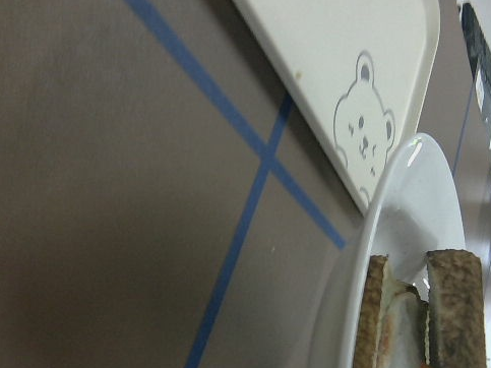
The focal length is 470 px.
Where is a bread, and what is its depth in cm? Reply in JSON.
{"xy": [456, 322], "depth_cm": 17.6}
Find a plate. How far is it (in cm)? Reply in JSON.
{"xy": [414, 220], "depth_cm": 25.7}
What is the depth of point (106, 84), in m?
0.190
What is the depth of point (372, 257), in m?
0.180
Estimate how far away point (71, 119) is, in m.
0.179
